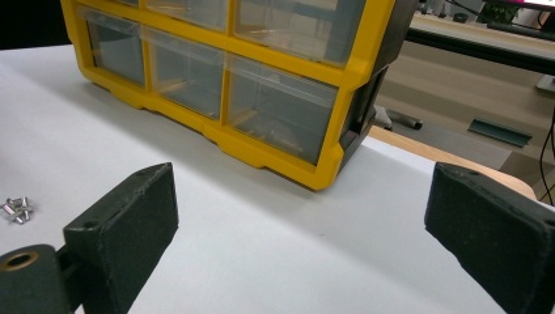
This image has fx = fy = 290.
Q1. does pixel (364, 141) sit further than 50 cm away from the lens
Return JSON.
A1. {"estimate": false}

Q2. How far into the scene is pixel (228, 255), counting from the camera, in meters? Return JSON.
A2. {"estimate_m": 0.205}

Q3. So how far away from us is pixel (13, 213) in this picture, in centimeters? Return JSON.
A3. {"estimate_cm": 20.2}

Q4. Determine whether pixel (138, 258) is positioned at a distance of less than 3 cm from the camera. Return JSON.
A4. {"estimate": false}

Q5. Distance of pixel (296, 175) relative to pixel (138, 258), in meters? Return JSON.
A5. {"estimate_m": 0.213}

